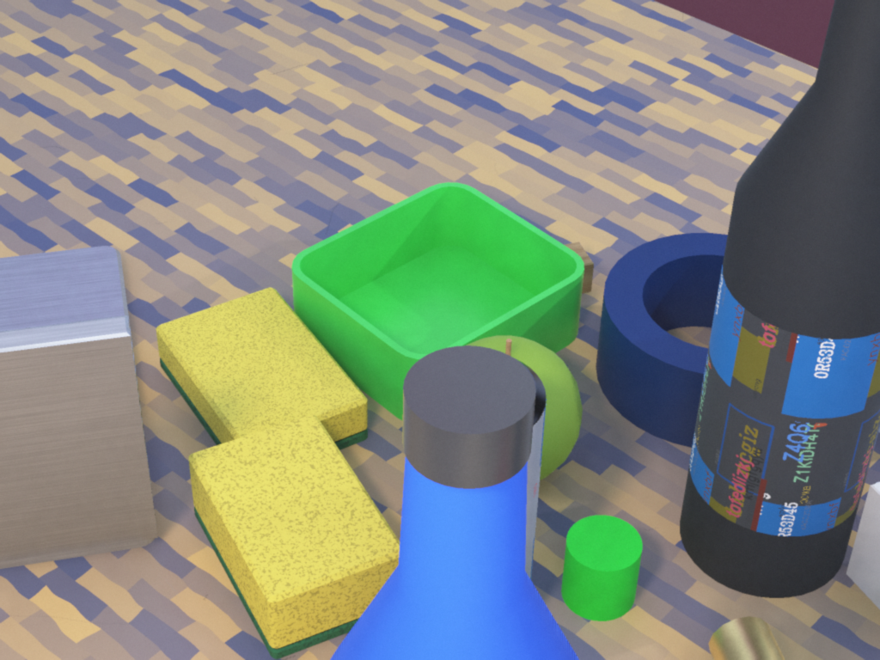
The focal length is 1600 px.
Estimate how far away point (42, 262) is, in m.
0.87
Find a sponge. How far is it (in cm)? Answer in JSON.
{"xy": [259, 371], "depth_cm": 77.9}
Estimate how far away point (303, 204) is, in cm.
93.4
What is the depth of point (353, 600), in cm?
67.7
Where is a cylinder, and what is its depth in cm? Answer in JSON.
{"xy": [601, 567], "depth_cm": 67.9}
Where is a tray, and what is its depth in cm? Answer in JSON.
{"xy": [433, 286], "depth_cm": 87.2}
